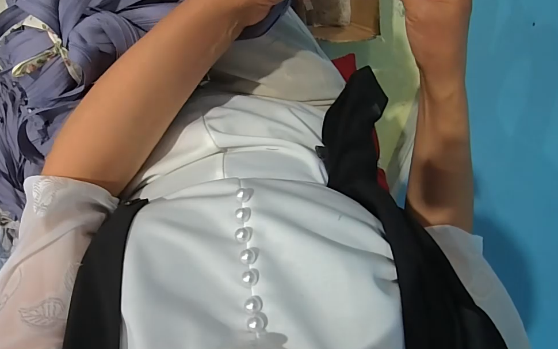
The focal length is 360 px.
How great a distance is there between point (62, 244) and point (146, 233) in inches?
2.66

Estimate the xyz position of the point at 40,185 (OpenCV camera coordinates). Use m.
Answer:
(-0.188, 0.007, 0.235)

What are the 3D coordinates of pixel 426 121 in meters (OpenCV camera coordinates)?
(0.147, -0.052, 0.326)

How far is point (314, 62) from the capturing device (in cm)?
38.2

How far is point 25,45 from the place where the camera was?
279 millimetres

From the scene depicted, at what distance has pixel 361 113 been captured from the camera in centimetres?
40.1

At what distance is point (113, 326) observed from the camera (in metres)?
0.167

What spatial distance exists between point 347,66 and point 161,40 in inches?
13.47

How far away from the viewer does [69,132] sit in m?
0.253

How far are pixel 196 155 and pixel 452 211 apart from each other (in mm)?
271

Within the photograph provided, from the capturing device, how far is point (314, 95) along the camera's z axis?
388mm

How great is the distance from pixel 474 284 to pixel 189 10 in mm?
327

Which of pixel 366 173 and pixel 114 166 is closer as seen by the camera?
pixel 114 166

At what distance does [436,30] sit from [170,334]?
277 millimetres

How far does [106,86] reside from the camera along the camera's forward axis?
250 millimetres

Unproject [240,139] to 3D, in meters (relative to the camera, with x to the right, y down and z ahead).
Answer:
(-0.034, -0.031, 0.311)

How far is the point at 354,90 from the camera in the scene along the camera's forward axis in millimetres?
416

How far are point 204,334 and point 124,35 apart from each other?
0.247m

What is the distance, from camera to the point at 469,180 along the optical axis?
33.4cm

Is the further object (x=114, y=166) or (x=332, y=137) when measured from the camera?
(x=332, y=137)
